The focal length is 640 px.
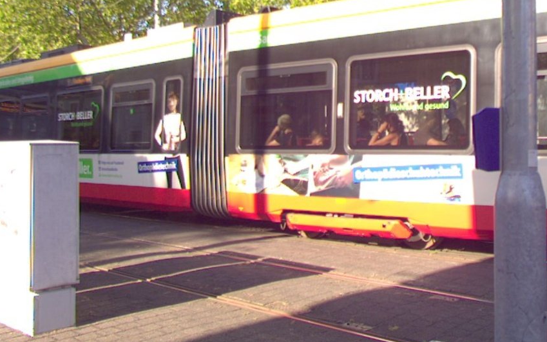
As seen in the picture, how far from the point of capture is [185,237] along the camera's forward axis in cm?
1011

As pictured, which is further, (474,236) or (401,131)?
(401,131)

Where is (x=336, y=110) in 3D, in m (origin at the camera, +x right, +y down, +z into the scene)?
(1.11, -1.02, 11.07)

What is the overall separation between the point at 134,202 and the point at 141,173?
1.84ft

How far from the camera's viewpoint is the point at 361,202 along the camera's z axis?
831 cm

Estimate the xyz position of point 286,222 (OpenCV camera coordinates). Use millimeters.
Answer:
(208, 706, 9304)

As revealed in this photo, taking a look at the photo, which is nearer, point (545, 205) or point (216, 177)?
point (545, 205)

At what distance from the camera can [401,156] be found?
308 inches

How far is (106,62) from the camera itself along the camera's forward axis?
12.7m

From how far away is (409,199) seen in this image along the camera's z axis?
25.7 ft

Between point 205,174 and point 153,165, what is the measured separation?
5.01ft

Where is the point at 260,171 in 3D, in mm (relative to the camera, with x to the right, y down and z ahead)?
(-164, 7, 9431)

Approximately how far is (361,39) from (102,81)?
6366 millimetres

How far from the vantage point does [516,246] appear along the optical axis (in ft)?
27.5

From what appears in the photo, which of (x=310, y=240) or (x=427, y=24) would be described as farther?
(x=310, y=240)

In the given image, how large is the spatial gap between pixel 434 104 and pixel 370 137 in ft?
8.32

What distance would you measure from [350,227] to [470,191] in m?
1.76

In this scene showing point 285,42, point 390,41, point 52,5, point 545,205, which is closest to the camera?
point 545,205

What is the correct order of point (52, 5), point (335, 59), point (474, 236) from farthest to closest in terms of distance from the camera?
point (52, 5) → point (335, 59) → point (474, 236)

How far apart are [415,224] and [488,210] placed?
950mm

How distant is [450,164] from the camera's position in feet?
24.4

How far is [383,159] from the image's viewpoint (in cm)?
801

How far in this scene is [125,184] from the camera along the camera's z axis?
475 inches
